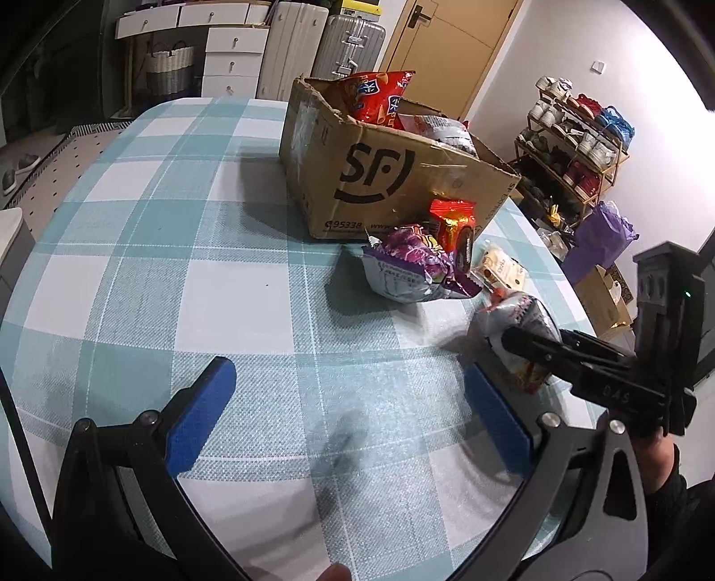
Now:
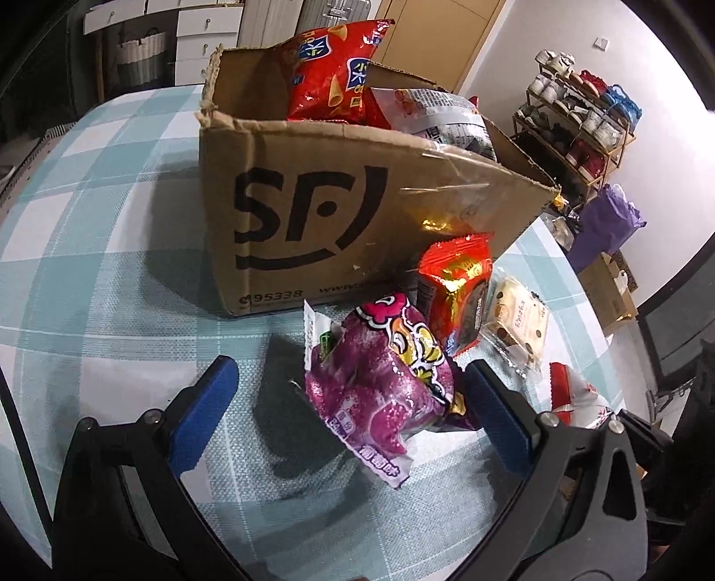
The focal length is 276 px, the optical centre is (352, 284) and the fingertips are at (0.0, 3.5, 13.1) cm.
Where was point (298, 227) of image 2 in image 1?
[371, 177]
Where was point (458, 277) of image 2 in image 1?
[453, 219]
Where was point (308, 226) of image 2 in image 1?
[375, 177]
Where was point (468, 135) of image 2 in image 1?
[459, 144]
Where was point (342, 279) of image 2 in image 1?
[384, 219]
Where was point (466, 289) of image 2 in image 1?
[457, 226]
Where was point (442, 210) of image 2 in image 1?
[442, 179]
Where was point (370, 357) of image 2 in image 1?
[405, 237]
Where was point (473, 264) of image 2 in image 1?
[462, 217]
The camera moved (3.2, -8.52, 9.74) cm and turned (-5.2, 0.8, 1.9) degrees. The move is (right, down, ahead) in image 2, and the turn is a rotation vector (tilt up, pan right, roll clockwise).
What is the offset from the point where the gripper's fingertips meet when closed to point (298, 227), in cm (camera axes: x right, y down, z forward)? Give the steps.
In image 1: (371, 177)
Lens distortion: too large to triangulate
Estimated depth: about 11.2 cm
Right of the camera = (x - centre x) * depth / focal length = (298 - 352) * 11.2 / 276 = -2.2 cm
Down from the camera = (y - centre y) * depth / focal length = (227 - 284) * 11.2 / 276 = -2.3 cm
From the fingertips = (right, down, depth) - fingertips = (-2.2, -2.3, 11.2) - (0.0, 3.5, 13.1) = (-2.2, -5.8, -1.9) cm
Would closing now pinch that exact spot? no
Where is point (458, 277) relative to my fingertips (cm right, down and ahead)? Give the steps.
In image 1: (453, 219)
Lens distortion: too large to triangulate
Estimated depth: about 14.5 cm
Right of the camera: about 5.9 cm
Down from the camera: about -0.3 cm
From the fingertips = (right, down, depth) - fingertips = (5.9, -0.3, 14.5) - (0.0, 3.5, 13.1) = (5.9, -3.8, 1.4) cm
Would closing now pinch that exact spot? no
